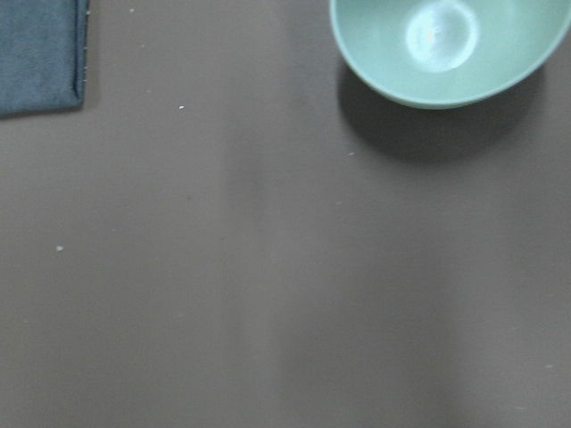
Q1. How far does pixel x=90, y=102 lie from the point of view of this shot? Tell me briefly.
A1. About 36.0 centimetres.

Q2. How far back from the lens is pixel x=208, y=116? Tell me briefly.
A2. 33.1 centimetres from the camera.

Q3. what's the gap in depth from pixel x=478, y=149 to pixel x=103, y=234
Tell me briefly.
A3. 7.4 centimetres behind.

Q4. dist pixel x=129, y=72 to pixel x=478, y=149? Answer in a sentence.
A4. They're about 28.3 centimetres apart.

Q5. I'd like the distance from the camera to pixel x=542, y=105. Tell me briefly.
A5. Looks like 26.9 centimetres.

Q6. depth from camera for pixel x=129, y=72
Tell me briefly.
A6. Depth: 35.1 centimetres.

Q7. Estimate the camera's range to pixel x=483, y=214. Tell me briefly.
A7. 27.2 centimetres.

